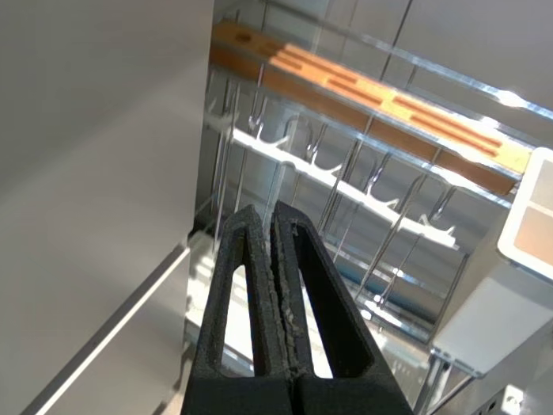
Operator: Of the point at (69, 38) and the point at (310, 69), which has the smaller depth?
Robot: The point at (69, 38) is closer to the camera.
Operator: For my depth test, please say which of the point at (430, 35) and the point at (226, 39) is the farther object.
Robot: That's the point at (430, 35).
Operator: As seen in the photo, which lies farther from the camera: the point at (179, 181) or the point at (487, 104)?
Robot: The point at (487, 104).
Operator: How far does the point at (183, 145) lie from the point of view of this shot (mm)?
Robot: Close to 436 millimeters.
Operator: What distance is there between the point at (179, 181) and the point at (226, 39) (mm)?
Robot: 199 millimeters
